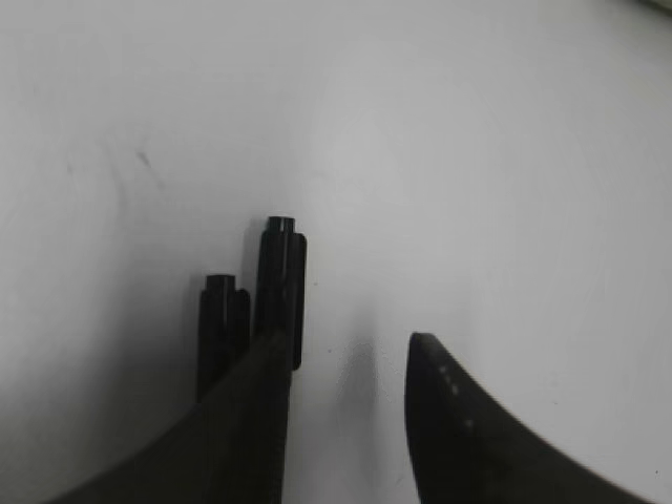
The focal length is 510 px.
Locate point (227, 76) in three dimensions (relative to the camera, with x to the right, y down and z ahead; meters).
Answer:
(-0.031, -0.045, 0.147)

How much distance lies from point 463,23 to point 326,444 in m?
0.150

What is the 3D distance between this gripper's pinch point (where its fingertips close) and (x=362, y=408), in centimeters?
4.7

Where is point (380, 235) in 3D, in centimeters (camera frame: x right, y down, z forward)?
(1.5, 0.1, 16.8)

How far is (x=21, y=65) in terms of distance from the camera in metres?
0.125

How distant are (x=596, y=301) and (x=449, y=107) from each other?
10.2cm

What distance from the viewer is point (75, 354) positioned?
0.127m

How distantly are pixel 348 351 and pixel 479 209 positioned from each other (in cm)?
7.1

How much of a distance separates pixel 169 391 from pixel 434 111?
12.2 centimetres

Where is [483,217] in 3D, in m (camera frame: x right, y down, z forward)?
(0.053, -0.006, 0.187)

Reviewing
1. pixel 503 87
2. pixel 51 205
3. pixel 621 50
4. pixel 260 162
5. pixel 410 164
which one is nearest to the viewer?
pixel 51 205

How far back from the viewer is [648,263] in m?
0.226

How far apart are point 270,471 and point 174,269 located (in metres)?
0.063

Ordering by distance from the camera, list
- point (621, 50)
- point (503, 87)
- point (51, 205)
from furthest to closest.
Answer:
point (621, 50), point (503, 87), point (51, 205)

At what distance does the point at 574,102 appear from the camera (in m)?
0.211

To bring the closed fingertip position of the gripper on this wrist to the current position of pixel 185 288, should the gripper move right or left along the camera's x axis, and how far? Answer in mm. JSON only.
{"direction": "left", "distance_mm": 43}

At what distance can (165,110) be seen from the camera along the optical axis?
0.457 feet

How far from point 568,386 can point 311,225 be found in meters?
0.125

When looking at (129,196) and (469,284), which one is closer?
(129,196)

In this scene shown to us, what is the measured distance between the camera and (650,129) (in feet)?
0.757

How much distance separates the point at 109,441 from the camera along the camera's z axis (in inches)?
5.10

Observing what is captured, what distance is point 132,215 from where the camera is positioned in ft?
0.441

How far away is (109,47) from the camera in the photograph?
0.134m

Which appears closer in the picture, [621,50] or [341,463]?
[341,463]

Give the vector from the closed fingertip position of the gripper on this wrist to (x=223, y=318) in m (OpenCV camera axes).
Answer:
(-0.032, -0.013, 0.015)

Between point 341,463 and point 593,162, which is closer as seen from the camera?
point 341,463

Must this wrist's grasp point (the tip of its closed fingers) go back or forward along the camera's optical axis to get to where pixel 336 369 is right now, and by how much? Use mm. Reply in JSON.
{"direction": "forward", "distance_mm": 39}
